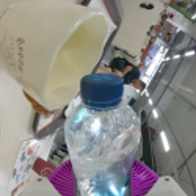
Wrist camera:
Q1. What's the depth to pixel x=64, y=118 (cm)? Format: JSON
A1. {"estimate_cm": 46.6}

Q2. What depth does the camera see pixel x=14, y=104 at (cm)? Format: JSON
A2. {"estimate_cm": 20.3}

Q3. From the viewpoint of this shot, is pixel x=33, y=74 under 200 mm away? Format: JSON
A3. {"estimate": true}

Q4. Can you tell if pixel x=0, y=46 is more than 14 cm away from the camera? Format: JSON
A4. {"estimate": false}

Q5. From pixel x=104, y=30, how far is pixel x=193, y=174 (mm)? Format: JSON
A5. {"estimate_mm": 3951}

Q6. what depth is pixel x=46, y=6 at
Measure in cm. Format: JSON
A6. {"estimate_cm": 7.7}

